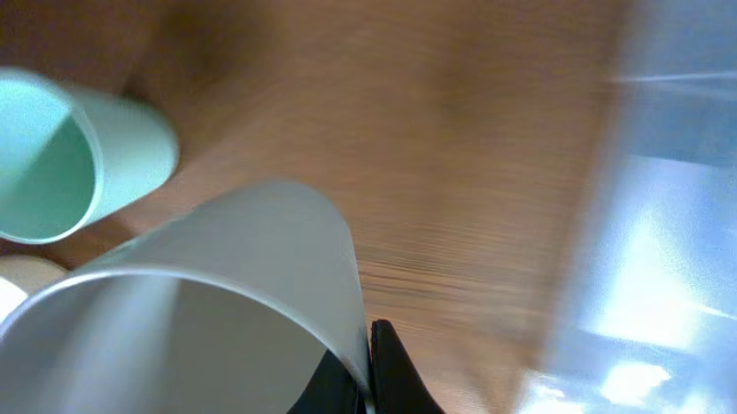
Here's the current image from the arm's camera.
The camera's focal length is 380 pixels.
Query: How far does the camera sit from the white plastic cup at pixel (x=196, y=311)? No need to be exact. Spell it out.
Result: Fourteen centimetres.
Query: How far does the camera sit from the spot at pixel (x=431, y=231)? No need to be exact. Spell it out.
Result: Twenty-five centimetres.
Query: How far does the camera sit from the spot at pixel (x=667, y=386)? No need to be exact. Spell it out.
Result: Twenty-seven centimetres.
